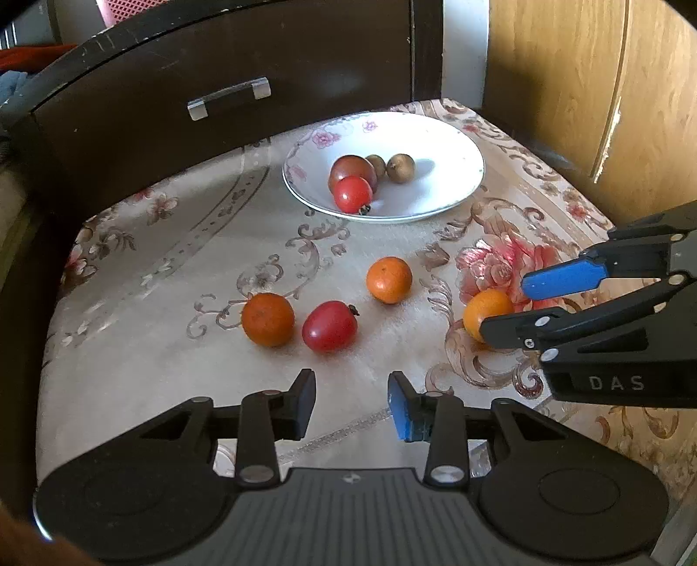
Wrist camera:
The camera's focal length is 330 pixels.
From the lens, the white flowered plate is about 29.6 cm away.
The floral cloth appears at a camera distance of 25.7 cm.
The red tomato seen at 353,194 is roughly 2.9 cm across.
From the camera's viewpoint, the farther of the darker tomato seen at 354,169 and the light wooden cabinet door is the light wooden cabinet door.
